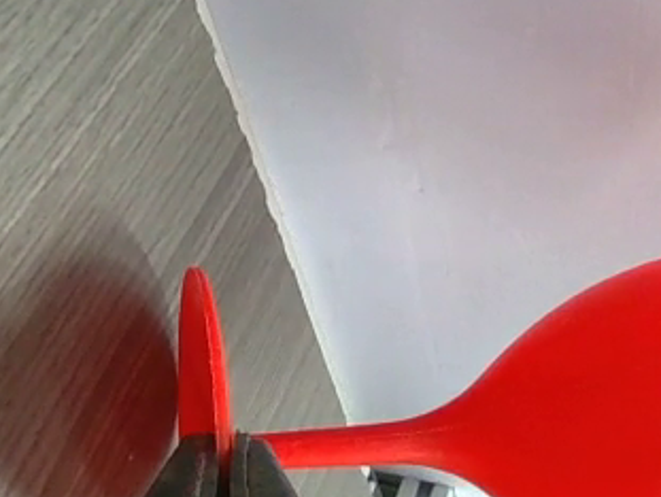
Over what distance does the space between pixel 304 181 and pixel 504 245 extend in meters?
0.075

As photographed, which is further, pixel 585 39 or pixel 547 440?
pixel 585 39

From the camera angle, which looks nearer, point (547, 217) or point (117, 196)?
point (117, 196)

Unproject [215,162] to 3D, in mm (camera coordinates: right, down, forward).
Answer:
(-28, -21, 206)

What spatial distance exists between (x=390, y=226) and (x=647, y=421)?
0.171 metres

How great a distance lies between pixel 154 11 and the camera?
0.179m

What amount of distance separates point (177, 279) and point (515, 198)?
13.9 cm

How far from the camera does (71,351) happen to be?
6.37 inches

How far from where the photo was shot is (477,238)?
311 mm

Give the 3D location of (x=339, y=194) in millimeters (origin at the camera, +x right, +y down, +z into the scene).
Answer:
(2, -19, 313)

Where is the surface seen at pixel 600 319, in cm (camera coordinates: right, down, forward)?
(5.3, 1.4, 17.0)

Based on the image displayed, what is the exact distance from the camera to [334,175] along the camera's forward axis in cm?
30.6

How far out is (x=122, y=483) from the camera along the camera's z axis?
0.593ft

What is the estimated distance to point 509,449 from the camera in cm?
16.2

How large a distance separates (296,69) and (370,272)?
0.097m

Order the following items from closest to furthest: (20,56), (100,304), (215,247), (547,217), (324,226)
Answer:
(20,56) < (100,304) < (215,247) < (547,217) < (324,226)

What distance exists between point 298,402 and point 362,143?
0.091 m

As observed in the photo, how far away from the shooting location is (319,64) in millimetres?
273

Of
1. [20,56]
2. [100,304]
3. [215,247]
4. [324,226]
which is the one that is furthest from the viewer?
[324,226]

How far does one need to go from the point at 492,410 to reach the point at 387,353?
21.7 cm

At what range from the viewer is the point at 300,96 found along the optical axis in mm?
283

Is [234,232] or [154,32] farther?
[234,232]

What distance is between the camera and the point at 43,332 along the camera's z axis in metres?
0.154
